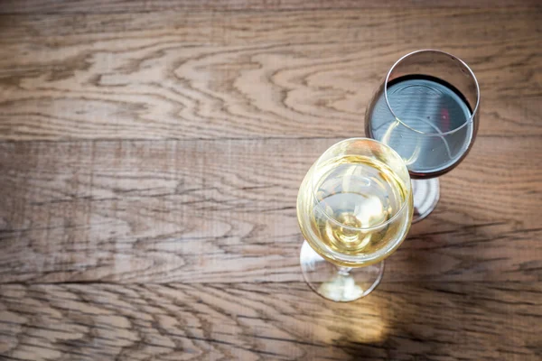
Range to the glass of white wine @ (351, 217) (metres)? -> Roughly 0.641 metres from the viewpoint.
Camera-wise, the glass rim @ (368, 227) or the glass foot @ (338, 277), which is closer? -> Looks like the glass rim.
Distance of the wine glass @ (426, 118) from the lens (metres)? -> About 0.647 metres.
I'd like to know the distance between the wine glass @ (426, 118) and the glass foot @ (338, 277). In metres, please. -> approx 0.148 metres
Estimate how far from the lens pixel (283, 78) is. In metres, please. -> The camera is 0.734 metres from pixel (283, 78).
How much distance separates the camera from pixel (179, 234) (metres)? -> 0.709 metres or so.
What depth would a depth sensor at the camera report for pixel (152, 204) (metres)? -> Pixel (152, 204) sits about 0.715 metres away.
